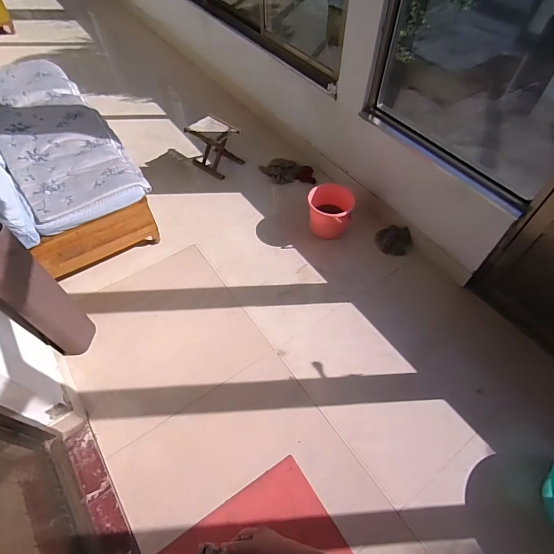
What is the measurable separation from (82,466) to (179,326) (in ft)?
2.109

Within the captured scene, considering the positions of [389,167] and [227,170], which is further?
[227,170]

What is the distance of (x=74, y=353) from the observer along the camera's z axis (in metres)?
1.527

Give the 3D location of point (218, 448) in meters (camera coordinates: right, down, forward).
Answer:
(-0.223, 0.665, 1.310)

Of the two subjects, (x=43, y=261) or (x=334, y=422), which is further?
(x=43, y=261)

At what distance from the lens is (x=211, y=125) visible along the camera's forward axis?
2.102m

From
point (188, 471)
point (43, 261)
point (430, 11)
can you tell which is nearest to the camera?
point (188, 471)

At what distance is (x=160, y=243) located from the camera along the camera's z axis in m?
1.874

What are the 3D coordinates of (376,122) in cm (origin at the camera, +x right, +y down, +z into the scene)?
(51.7, -79.7, 179.1)

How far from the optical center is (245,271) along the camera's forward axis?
1.835 metres

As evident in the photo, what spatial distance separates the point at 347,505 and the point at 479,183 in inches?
54.89

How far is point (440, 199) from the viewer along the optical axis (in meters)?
1.731

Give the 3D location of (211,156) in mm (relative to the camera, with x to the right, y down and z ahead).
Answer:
(-406, -751, 2200)

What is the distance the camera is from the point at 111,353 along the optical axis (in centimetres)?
156.7

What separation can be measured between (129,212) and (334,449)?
4.557ft

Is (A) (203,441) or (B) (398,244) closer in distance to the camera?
(A) (203,441)

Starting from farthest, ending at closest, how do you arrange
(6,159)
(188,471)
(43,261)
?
1. (6,159)
2. (43,261)
3. (188,471)

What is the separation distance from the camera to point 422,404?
1420 millimetres

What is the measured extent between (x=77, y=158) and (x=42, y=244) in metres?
0.489

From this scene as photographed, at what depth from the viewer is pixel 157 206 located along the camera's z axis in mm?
1947

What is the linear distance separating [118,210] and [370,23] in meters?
1.369

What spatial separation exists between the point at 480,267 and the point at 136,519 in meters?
1.793

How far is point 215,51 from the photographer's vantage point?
2.495 m
